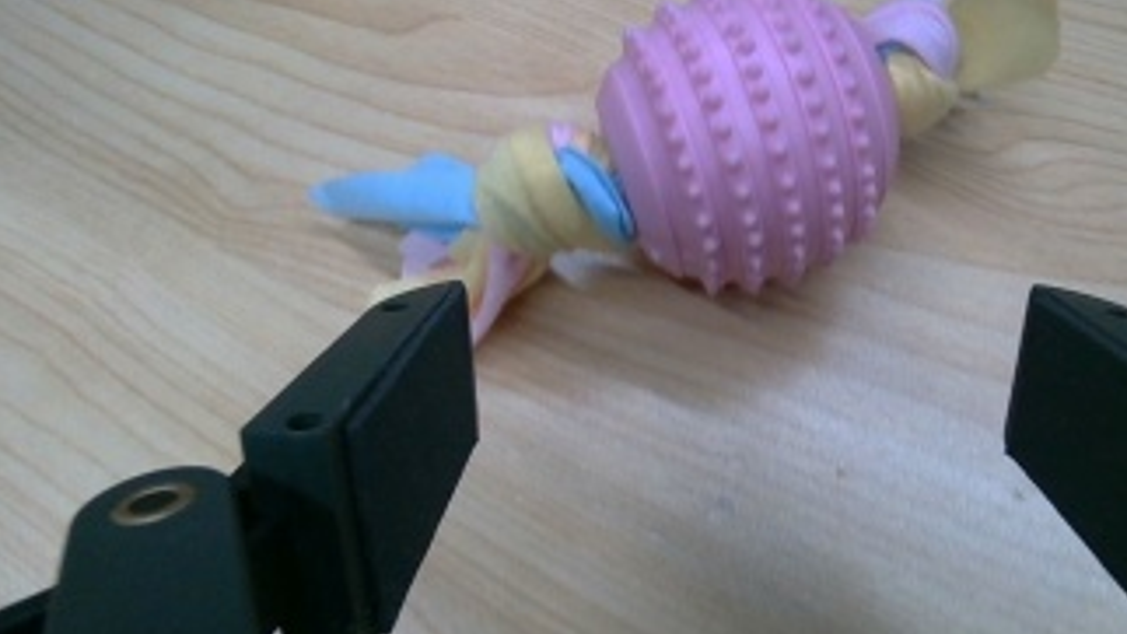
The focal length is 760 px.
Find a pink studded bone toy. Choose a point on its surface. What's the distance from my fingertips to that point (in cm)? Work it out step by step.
Where the fingertips would meet: pixel (737, 348), depth ≈ 11.2 cm
Pink studded bone toy: pixel (764, 99), depth ≈ 11.9 cm
Forward = object depth - fingertip depth = 11.9 - 11.2 = 0.7 cm
Right of the fingertips ≈ 0.5 cm
Down from the fingertips ≈ -3.9 cm
Total distance = √(forward² + right² + down²) = √(0.7² + 0.5² + (-3.9)²) = 4.0 cm
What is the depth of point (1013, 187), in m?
0.175
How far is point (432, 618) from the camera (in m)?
0.134
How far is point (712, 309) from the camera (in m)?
0.162
